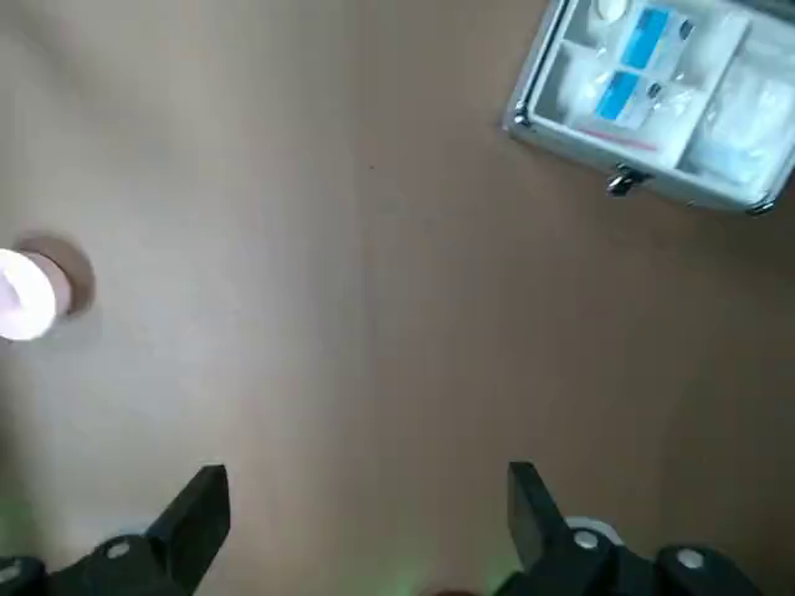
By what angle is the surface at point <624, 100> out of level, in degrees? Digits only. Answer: 30
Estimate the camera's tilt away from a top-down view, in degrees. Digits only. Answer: 15
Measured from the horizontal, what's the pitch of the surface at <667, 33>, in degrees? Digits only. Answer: 10
